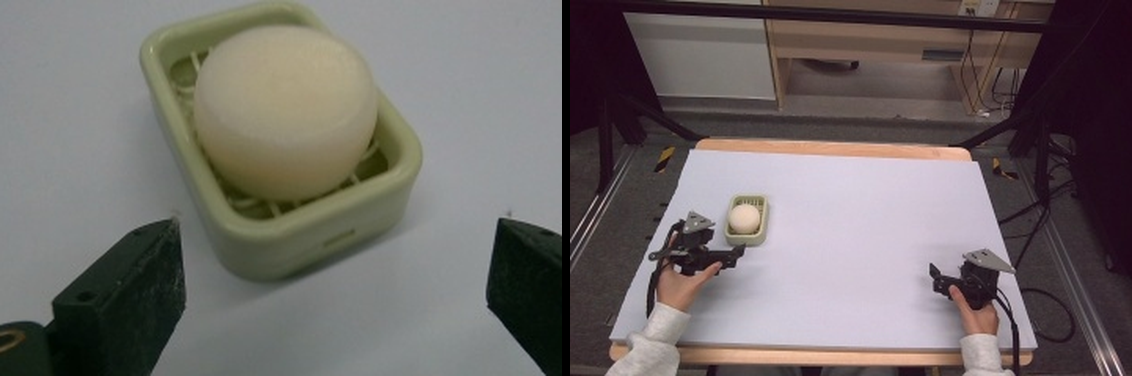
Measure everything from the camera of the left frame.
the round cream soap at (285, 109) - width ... 6.6 cm
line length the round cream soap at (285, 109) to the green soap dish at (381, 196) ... 4.5 cm
